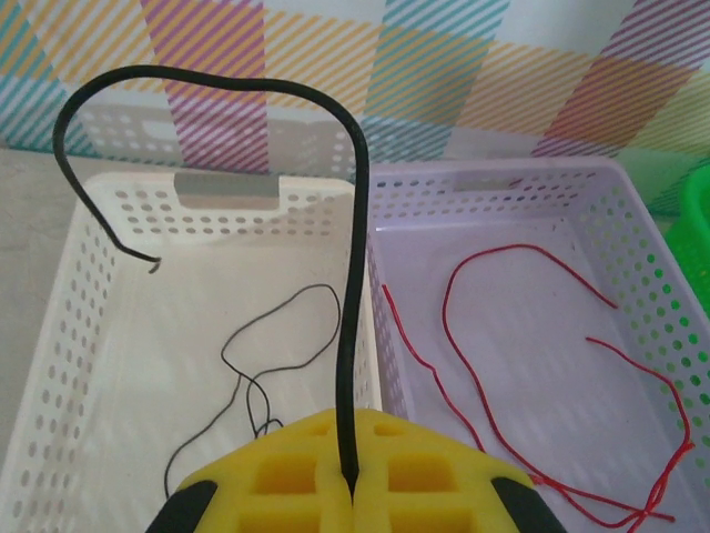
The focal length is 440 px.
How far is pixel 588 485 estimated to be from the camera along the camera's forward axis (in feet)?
1.123

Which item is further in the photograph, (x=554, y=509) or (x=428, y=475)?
(x=554, y=509)

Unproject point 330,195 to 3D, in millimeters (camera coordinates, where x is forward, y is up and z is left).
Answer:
(354, 58, 15)

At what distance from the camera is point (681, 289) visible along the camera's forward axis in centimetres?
35.0

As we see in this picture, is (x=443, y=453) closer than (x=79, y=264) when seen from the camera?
Yes

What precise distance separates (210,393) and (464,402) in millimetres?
205

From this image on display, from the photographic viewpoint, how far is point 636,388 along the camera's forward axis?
0.386 metres

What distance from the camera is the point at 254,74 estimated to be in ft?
1.194

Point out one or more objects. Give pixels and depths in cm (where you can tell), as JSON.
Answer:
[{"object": "red cables", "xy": [447, 322]}, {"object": "thicker black cable", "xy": [357, 278]}, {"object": "white basket", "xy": [67, 333], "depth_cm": 28.6}, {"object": "thin black cable", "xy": [322, 287]}]

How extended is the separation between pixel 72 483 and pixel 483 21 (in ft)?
1.426

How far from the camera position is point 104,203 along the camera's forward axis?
1.100ft

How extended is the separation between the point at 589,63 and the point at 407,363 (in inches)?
11.25

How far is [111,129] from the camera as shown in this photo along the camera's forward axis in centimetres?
41.6

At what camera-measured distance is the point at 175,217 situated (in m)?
0.363

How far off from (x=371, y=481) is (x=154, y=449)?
305mm

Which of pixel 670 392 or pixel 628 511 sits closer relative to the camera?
pixel 628 511

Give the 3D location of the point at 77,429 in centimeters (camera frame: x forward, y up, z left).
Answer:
(29.7, -11.1, 18.7)

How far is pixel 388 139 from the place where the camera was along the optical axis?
0.424m
